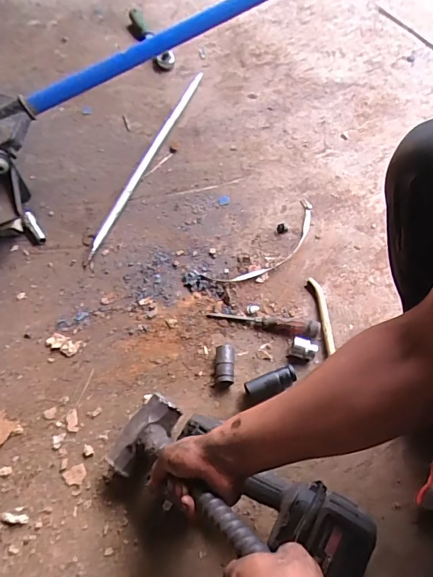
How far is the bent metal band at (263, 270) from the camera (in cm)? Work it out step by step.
Edges: (202, 280), (310, 203)
Physical span ≈ 24.8 cm
Span in the image = √((310 − 202)² + (280 − 203)²) = 133 px
Focal length ≈ 440 px
Depth = focal length × physical span / span in the image = 440 × 24.8 / 133 = 82.0 cm
